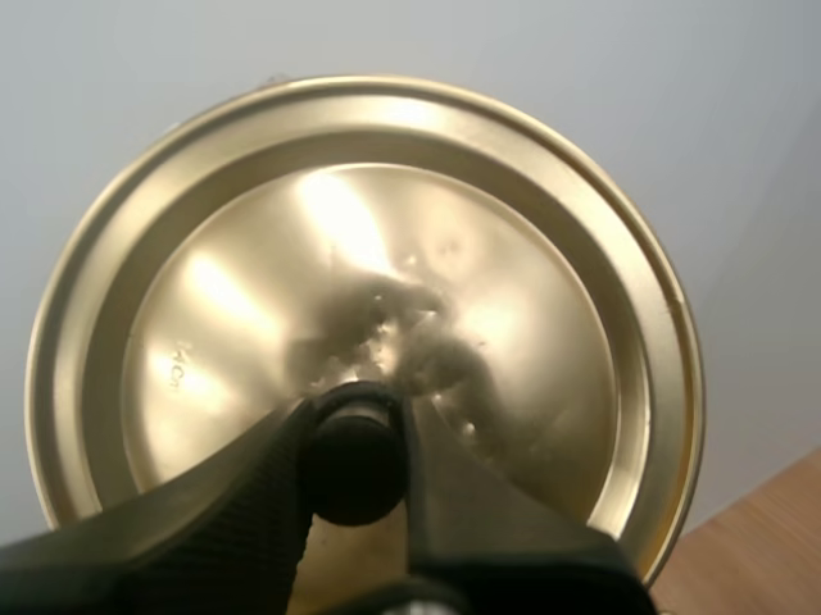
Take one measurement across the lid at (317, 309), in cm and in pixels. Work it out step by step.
Real size: about 16.3 cm
Edge pixels: (50, 284), (695, 345)
Apparent size = sqrt((695 - 50)^2 + (345 - 284)^2) = 648 px
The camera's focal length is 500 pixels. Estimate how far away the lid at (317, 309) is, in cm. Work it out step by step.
Distance from the camera = focal length * real size / apparent size = 500 * 16.3 / 648 = 12.6 cm
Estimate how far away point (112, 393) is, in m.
0.133
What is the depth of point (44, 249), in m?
0.301
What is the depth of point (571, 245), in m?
0.129
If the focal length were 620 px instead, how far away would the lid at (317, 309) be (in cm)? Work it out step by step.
Distance from the camera = focal length * real size / apparent size = 620 * 16.3 / 648 = 15.6 cm
